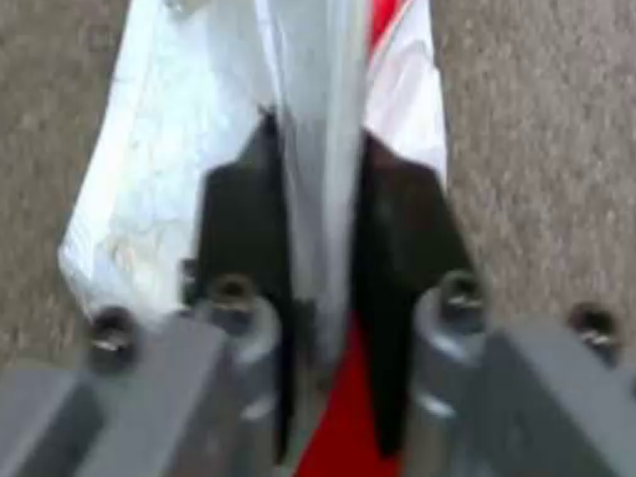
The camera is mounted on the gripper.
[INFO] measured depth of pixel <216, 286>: 0.09 m.
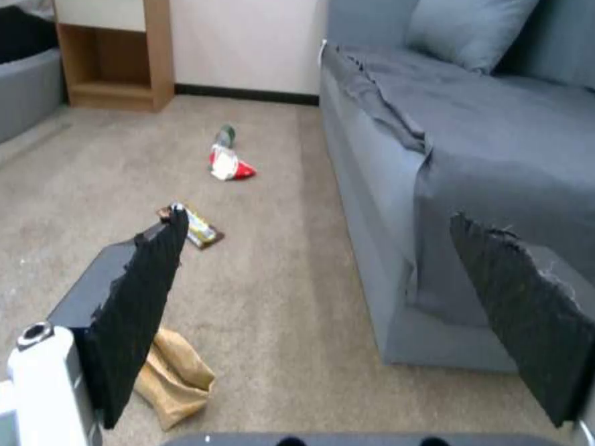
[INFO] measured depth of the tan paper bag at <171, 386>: 0.48 m.
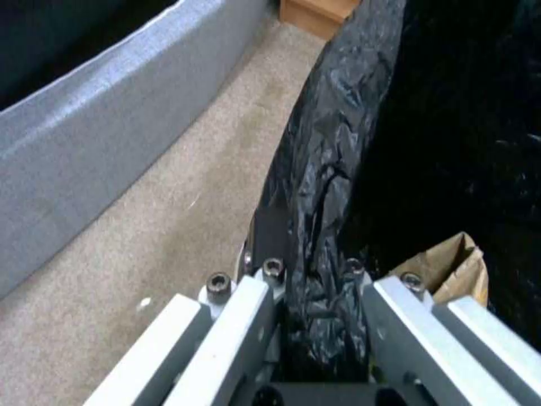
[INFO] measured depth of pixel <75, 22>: 0.35 m.
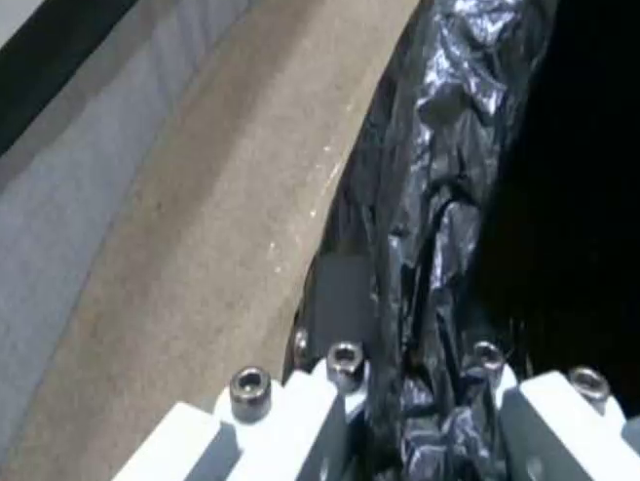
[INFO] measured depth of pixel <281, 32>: 0.71 m.
